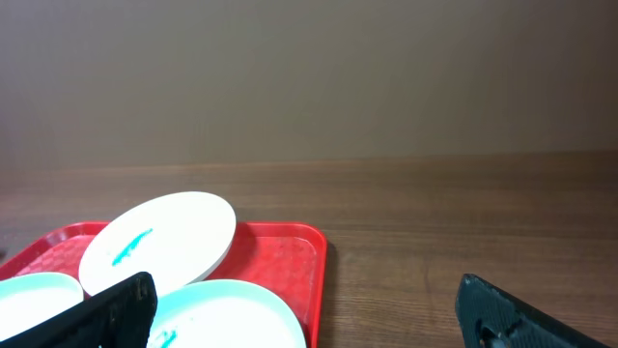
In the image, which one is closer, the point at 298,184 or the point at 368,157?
the point at 298,184

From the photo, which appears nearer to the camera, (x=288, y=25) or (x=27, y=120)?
(x=288, y=25)

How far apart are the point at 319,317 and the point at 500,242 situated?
240 millimetres

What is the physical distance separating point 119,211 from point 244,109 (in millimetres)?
281

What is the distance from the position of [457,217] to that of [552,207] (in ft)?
0.432

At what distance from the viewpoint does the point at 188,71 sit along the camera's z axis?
58.0cm

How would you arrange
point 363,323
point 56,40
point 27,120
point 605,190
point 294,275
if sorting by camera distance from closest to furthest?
point 363,323 < point 294,275 < point 605,190 < point 56,40 < point 27,120

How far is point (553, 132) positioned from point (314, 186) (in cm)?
43.6

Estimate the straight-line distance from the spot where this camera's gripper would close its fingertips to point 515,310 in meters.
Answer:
0.054

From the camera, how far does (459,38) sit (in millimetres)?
502

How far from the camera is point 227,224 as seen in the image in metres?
0.395

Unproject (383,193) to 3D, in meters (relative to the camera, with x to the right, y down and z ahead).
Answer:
(0.122, 0.033, 0.494)

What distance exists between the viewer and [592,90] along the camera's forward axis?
1.685 ft

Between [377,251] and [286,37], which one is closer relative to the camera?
[377,251]

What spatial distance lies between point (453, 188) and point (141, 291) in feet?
1.603

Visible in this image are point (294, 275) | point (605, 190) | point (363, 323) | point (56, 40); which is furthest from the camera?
point (56, 40)

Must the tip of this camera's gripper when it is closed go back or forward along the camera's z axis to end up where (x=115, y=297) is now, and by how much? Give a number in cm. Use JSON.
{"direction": "back", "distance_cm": 1.9}

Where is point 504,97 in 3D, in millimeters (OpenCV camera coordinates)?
(341, -130, 535)

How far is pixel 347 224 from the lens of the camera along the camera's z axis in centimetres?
42.9

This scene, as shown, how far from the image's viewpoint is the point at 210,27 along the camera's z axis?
0.541 meters

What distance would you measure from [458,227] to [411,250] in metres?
0.079

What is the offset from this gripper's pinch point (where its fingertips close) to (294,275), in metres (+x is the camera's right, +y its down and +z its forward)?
(-0.013, 0.080, 0.254)

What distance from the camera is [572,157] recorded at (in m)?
0.545

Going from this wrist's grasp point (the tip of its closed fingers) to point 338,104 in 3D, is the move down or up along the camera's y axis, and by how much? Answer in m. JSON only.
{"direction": "up", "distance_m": 0.160}

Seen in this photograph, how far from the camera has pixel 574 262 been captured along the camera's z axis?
33.2 cm

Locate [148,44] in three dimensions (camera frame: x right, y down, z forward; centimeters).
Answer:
(-28.8, -23.3, 56.8)

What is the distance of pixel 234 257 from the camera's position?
1.263ft
